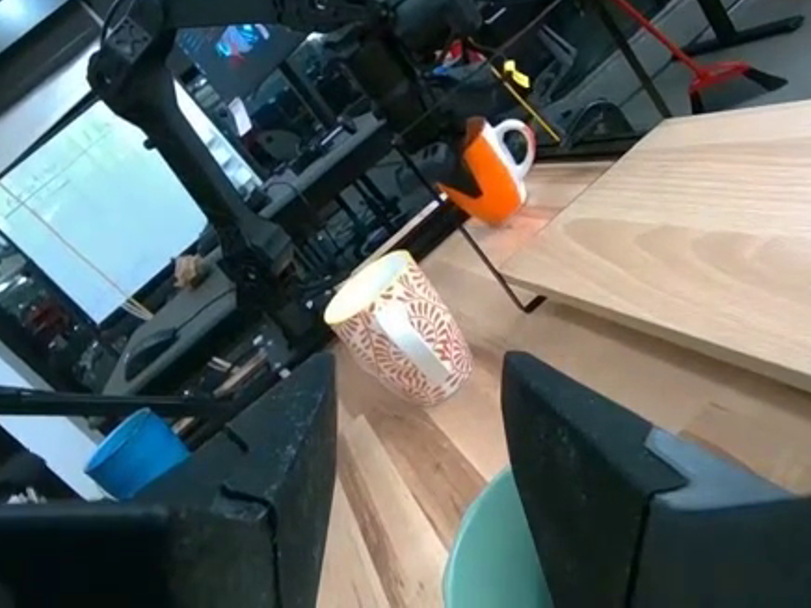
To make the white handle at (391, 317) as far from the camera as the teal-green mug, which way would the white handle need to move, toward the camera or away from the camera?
toward the camera

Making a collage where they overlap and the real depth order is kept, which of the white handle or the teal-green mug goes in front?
the teal-green mug

